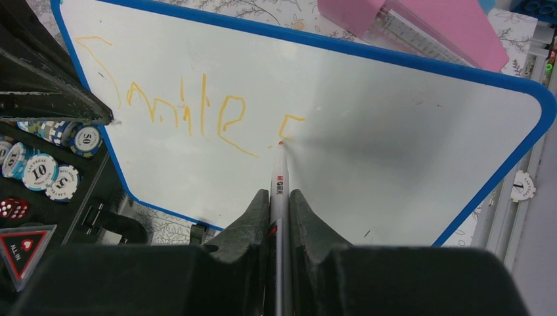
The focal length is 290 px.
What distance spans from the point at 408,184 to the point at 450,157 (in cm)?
3.3

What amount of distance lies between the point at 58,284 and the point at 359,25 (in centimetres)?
34.8

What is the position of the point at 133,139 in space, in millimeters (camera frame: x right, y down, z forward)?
(-127, -19, 243)

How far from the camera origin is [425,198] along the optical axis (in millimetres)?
198

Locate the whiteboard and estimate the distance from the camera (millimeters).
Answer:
[395, 145], 179 millimeters

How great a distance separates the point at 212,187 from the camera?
0.840 ft

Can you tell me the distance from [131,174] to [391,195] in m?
0.238

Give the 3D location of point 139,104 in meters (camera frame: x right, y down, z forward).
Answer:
(-0.108, -0.043, 0.216)

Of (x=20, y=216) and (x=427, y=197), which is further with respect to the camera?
(x=20, y=216)

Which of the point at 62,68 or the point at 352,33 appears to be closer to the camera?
the point at 62,68

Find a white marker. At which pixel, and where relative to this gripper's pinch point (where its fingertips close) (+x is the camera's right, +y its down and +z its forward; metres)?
(278, 178), offset (0.000, -0.010, -0.007)

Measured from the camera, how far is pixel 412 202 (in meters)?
0.204

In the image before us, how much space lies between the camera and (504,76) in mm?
139

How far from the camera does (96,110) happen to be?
22.4cm

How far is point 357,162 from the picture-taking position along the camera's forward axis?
195 millimetres

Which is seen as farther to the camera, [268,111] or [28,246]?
[28,246]

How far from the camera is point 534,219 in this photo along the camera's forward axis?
32.5 centimetres

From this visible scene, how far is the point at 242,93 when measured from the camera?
0.185 meters

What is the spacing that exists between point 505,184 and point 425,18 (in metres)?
0.205
